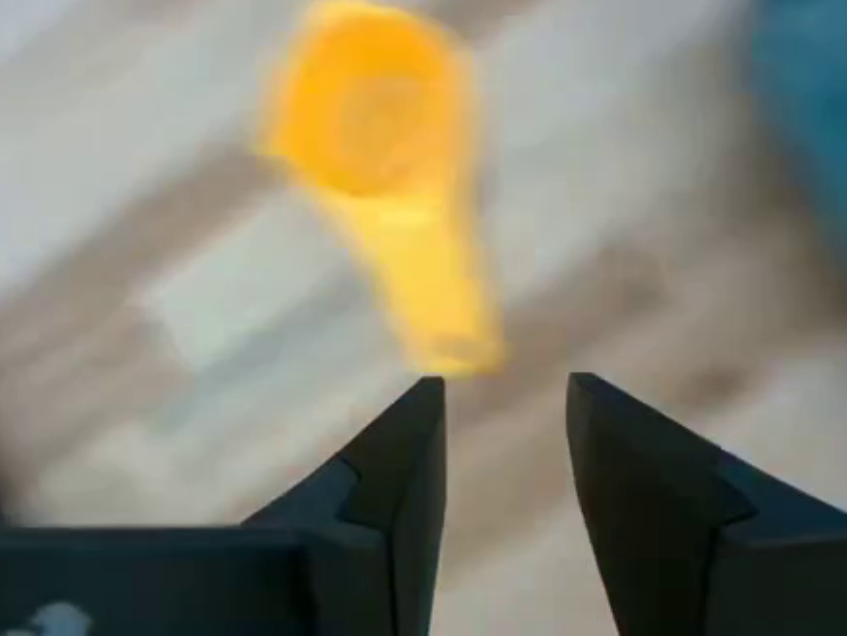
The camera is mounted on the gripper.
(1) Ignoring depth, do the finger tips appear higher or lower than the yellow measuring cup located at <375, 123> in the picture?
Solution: Lower.
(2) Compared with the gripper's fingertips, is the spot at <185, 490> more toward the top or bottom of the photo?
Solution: Bottom.
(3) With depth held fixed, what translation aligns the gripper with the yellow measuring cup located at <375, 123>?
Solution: Left: 4.1 cm; up: 3.3 cm.
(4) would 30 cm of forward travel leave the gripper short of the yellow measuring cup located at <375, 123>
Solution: No.
